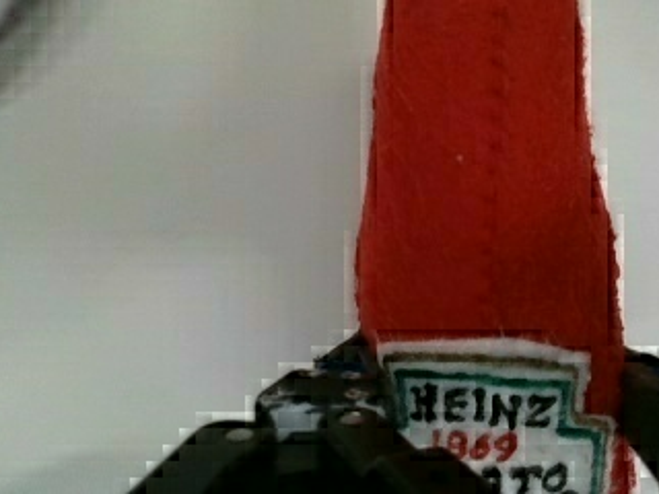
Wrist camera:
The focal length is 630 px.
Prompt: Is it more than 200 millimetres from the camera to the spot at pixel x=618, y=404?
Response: No.

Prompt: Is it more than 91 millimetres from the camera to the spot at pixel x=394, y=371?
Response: Yes.

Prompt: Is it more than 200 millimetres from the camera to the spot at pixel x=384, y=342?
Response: No.

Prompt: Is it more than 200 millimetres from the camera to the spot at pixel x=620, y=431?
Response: No.

